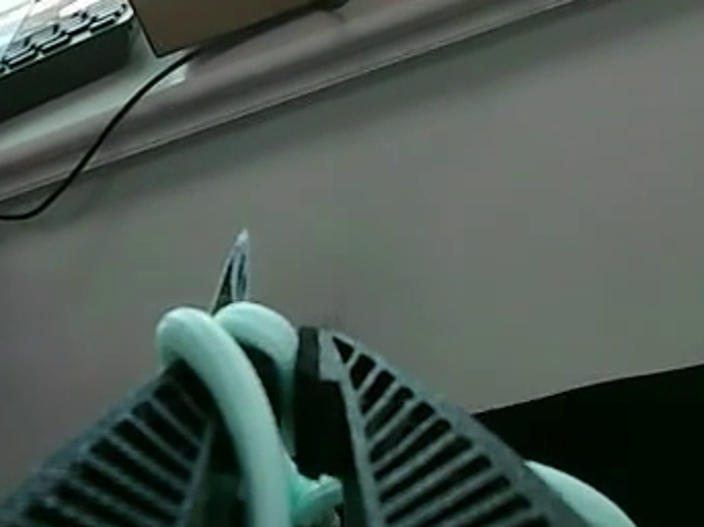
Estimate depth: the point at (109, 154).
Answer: 468 millimetres
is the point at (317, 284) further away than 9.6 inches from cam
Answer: yes
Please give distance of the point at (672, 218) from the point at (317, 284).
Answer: 197 millimetres
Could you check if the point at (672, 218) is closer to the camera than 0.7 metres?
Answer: yes
